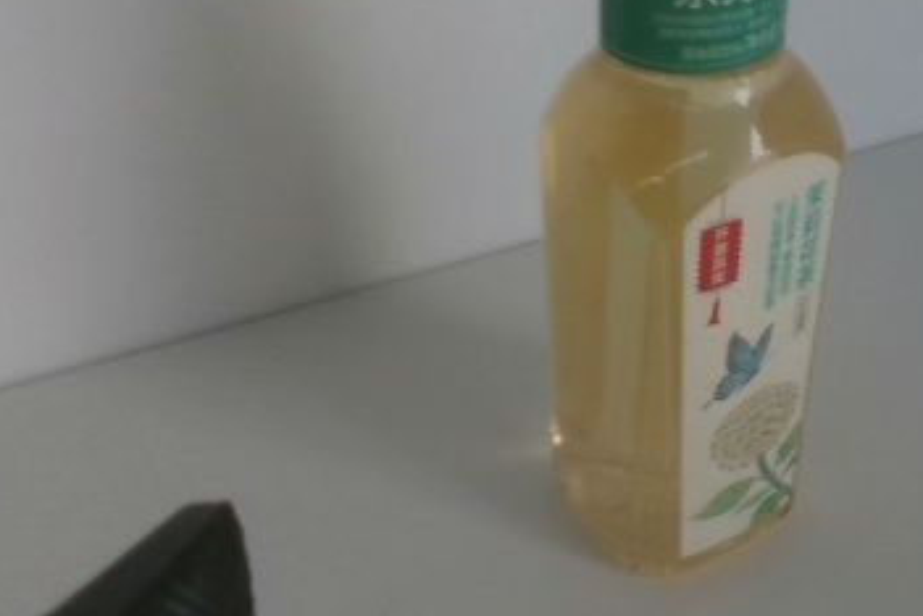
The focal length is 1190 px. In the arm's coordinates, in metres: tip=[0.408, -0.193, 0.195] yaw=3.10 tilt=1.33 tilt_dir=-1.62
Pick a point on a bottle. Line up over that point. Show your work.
Bottle: pixel (690, 130)
Where the gripper would land: below the picture
Offset right in the picture ≈ 0.021 m
Offset up in the picture ≈ 0.146 m
Picture right, in the arm's axes = (cos(yaw), sin(yaw)) = (cos(3.10), sin(3.10)) = (-0.999, 0.042)
Picture up, in the arm's axes = (-sin(yaw), cos(yaw)) = (-0.042, -0.999)
Move = offset right × picture right + offset up × picture up = 0.021 × (-0.999, 0.042) + 0.146 × (-0.042, -0.999) = (-0.027, -0.145) m
Goal = tip + move = (0.408, -0.193) + (-0.027, -0.145) = (0.381, -0.338) m
Distance to move = √((-0.027)² + (-0.145)²) = 0.147 m
Already lined up (within 0.02 m)? 0.147 ≥ 0.02, so no
